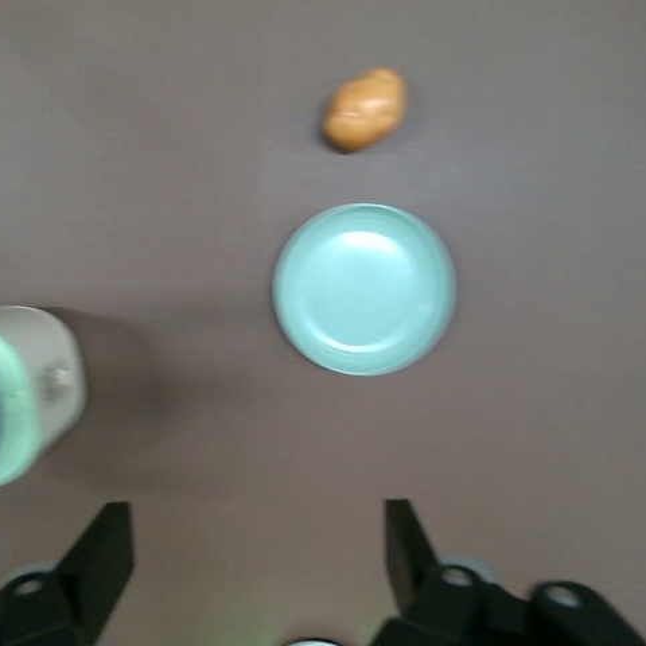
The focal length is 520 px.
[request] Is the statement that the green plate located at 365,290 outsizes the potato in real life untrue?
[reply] no
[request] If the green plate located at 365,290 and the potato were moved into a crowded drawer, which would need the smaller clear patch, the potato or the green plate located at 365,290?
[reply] the potato
